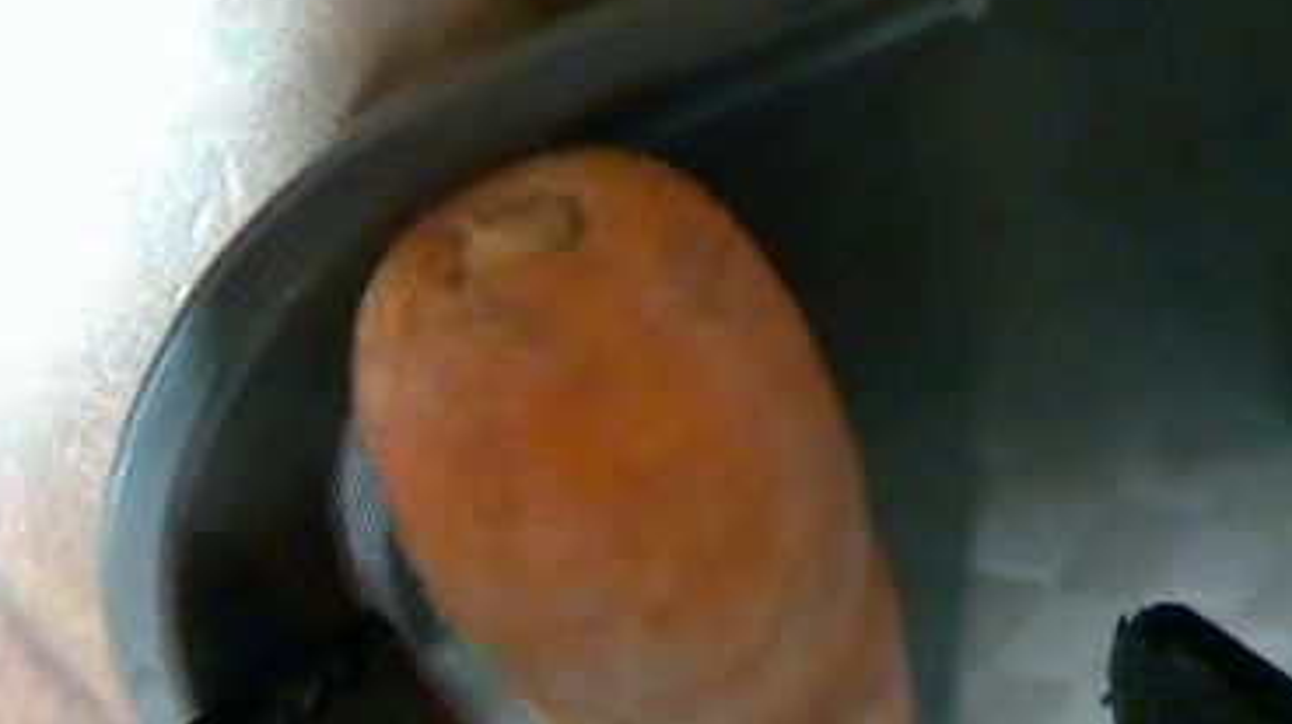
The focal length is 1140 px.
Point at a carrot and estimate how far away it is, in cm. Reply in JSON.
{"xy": [600, 417], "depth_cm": 6.7}
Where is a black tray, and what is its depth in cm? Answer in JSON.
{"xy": [1076, 92], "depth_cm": 8.8}
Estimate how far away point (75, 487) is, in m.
0.088
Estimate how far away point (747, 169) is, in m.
0.085
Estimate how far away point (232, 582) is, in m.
0.089
